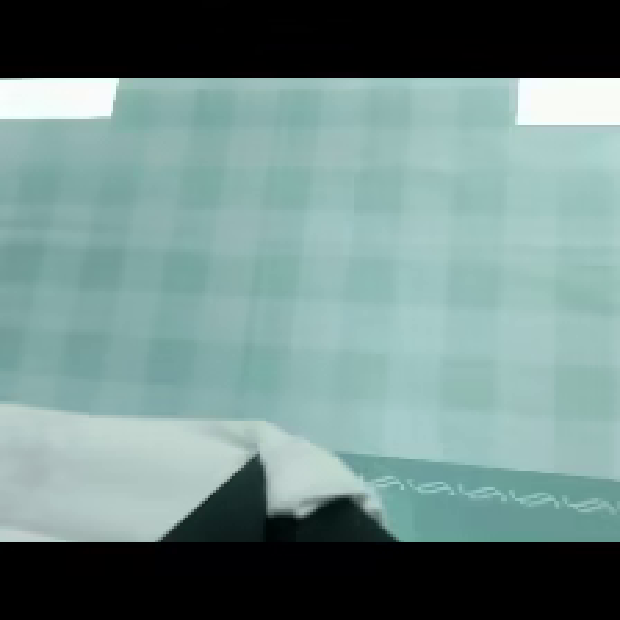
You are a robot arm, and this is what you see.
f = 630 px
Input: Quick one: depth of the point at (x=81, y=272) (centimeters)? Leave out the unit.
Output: 56.8
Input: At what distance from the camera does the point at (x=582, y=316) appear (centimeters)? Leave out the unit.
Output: 46.9
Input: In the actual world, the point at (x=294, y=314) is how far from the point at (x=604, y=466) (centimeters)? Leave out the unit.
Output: 25.0
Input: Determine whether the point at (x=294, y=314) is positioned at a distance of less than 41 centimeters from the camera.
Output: no
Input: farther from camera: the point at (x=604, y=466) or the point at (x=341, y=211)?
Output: point at (x=341, y=211)
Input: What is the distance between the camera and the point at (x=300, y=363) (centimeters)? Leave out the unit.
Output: 50.4
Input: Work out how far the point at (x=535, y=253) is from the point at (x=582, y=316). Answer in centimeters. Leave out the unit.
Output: 6.1
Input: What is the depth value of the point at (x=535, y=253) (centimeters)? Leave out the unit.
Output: 49.3
